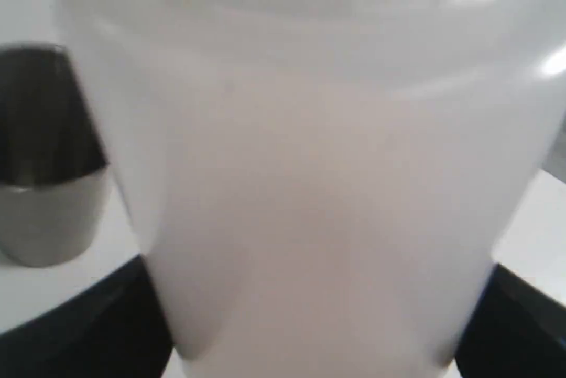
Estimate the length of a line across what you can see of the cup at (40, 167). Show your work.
True span ≈ 13.9 cm
Edge pixels: (40, 43), (40, 267)
Span in pixels = 267 - 43 = 224 px
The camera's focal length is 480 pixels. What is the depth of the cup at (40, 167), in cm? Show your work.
Depth = focal length · true span / span in pixels = 480 · 13.9 / 224 = 29.8 cm
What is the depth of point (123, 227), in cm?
34.7
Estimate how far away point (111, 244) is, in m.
0.34
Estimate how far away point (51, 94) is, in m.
0.26
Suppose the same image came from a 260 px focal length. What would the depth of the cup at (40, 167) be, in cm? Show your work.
Depth = focal length · true span / span in pixels = 260 · 13.9 / 224 = 16.1 cm
